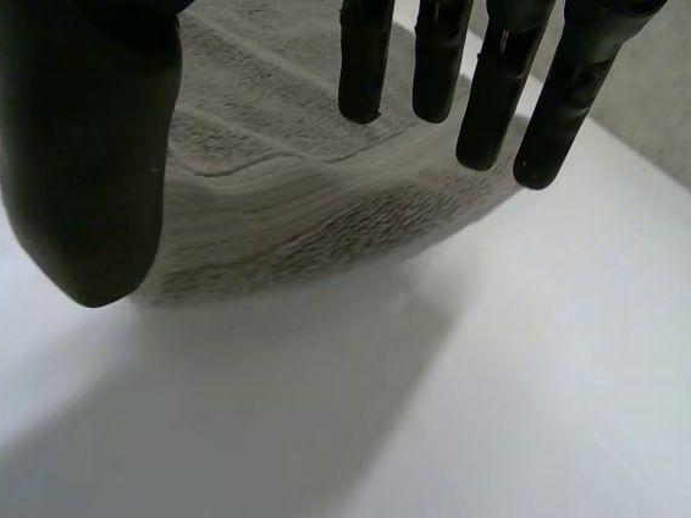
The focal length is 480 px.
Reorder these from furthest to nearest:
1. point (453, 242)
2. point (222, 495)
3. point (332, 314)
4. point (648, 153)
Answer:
1. point (648, 153)
2. point (453, 242)
3. point (332, 314)
4. point (222, 495)

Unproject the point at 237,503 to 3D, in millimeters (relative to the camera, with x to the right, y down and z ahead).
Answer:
(-28, 64, 126)

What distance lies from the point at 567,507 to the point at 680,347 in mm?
166

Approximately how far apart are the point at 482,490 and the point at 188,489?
0.311 ft

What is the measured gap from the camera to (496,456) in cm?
17.1

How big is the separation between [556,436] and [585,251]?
16.0cm

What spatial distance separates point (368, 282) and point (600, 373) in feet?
0.408

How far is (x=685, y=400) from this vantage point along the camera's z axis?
245 millimetres

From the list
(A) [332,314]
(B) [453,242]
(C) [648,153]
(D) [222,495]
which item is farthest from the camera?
(C) [648,153]

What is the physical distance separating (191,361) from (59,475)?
0.042 metres

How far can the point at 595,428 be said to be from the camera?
0.201 m

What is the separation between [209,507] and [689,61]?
2.210 ft

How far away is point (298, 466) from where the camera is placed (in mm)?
139

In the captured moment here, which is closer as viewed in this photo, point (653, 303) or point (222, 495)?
point (222, 495)

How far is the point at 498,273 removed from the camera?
24.7 cm

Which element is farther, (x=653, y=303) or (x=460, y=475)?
(x=653, y=303)

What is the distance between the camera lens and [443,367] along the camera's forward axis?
187 millimetres

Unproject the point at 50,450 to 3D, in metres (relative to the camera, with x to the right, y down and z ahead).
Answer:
(-0.072, 0.047, 0.119)

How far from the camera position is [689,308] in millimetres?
325

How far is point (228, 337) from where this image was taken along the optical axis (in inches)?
6.15

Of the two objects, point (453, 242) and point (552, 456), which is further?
point (453, 242)

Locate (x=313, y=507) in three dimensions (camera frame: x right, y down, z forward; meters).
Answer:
(-0.009, 0.069, 0.134)

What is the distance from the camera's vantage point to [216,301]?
0.536ft
